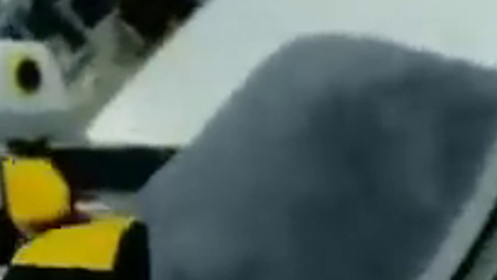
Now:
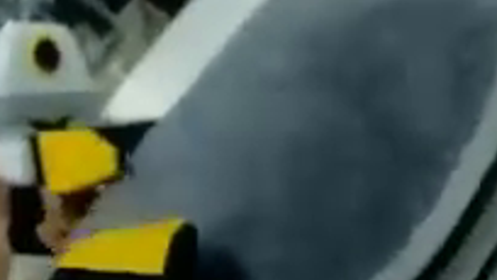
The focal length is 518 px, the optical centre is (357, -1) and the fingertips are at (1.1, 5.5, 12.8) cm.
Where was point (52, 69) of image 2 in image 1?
[32, 89]
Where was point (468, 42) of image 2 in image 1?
[459, 124]
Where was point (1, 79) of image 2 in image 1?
out of view
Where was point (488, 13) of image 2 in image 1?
[477, 99]
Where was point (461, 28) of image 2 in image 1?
[451, 109]
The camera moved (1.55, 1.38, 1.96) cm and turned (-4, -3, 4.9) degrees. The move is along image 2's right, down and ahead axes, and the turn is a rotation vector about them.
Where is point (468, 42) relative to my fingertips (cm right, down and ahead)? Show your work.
In image 1: (459, 124)
Lens distortion: too large to triangulate
Depth by eye: about 13.6 cm
Right of the camera = (x - centre x) * depth / focal length = (468 - 357) * 13.6 / 518 = 2.9 cm
Down from the camera = (y - centre y) * depth / focal length = (42 - (-1)) * 13.6 / 518 = 1.1 cm
Offset = (right, down, depth) - fingertips = (2.9, 1.1, 13.6) - (1.1, 5.5, 12.8) = (1.8, -4.4, 0.8) cm
Would closing now pinch that exact spot? no
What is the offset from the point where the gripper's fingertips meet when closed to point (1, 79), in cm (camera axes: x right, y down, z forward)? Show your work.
In image 1: out of view, so can't triangulate
Depth by eye: about 25.3 cm
Right of the camera: about -21.3 cm
Down from the camera: about 4.8 cm
Offset = (right, down, depth) - fingertips = (-21.3, 4.8, 25.3) - (1.1, 5.5, 12.8) = (-22.4, -0.7, 12.5) cm
Would closing now pinch that exact spot? no
